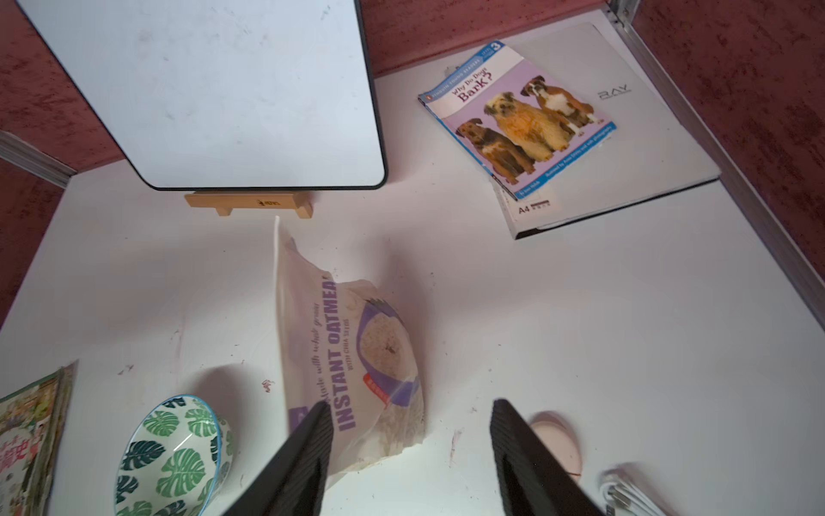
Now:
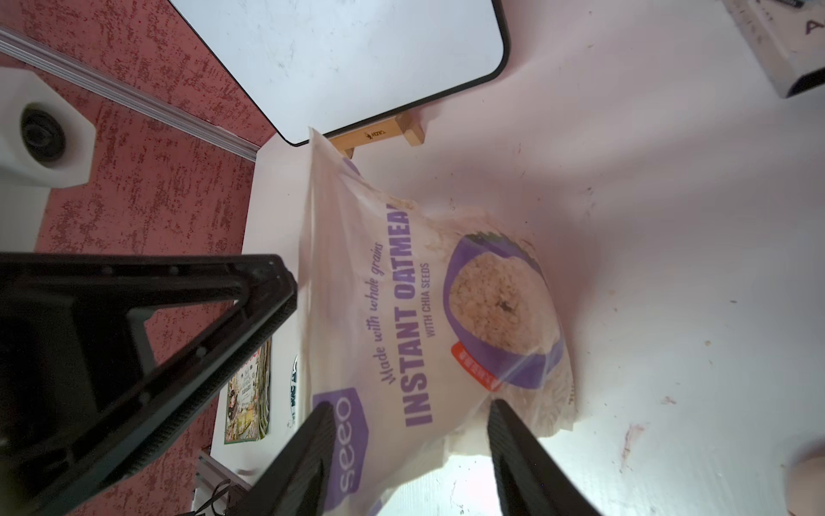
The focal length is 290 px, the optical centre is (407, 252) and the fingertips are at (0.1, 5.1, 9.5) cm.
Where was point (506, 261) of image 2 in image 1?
[391, 319]
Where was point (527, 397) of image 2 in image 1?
[402, 412]
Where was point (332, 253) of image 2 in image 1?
[294, 310]
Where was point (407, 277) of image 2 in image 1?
[335, 328]
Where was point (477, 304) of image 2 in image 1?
[375, 348]
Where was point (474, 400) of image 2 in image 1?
[376, 412]
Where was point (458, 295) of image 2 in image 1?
[364, 342]
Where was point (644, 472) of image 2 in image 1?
[462, 463]
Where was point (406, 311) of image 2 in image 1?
[334, 353]
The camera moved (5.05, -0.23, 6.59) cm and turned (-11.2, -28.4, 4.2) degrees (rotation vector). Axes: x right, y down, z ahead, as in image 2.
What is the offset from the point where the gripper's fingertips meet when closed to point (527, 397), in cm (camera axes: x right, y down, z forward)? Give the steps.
Match in image 1: (402, 412)
Lens distortion: small, but non-square pixels can throw off triangulation
Estimated depth ≈ 15.6 cm
Right of the camera ≈ 6.5 cm
Down from the camera ≈ 7.3 cm
Offset = (right, down, depth) − fingertips = (6.5, 7.3, 15.6) − (0.1, 5.1, 9.5) = (6.4, 2.2, 6.1) cm
If I closed now, would that point be between the fingertips? no
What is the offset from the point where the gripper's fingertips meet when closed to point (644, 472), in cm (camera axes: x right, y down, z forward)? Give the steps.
Match in image 1: (462, 463)
Lens distortion: small, but non-square pixels can throw off triangulation
Estimated depth ≈ 18.4 cm
Right of the camera ≈ 15.1 cm
Down from the camera ≈ 13.1 cm
Offset = (right, down, depth) − fingertips = (15.1, 13.1, 18.4) − (0.1, 5.1, 9.5) = (15.0, 8.0, 8.9) cm
If I closed now, would that point be between the fingertips? no
